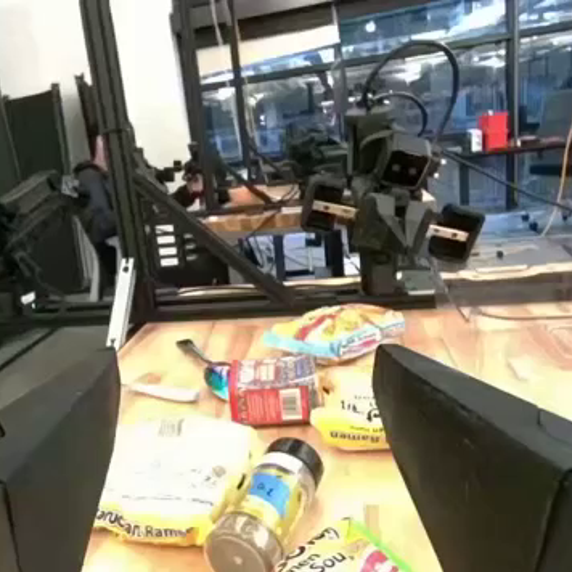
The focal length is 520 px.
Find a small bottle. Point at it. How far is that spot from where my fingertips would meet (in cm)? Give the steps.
Where the fingertips would meet: at (259, 377), depth: about 10.9 cm
Small bottle: at (246, 543), depth: about 29.5 cm
Ahead = object depth - fingertip depth = 29.5 - 10.9 = 18.6 cm
Right of the fingertips: about 1.1 cm
Down from the fingertips: about 12.6 cm
Total distance = sqrt(ahead^2 + right^2 + down^2) = sqrt(18.6^2 + 1.1^2 + 12.6^2) = 22.5 cm
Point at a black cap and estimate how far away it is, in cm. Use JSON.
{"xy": [293, 447], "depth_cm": 36.7}
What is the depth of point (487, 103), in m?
4.20
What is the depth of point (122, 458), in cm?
39.4
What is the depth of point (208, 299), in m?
0.85
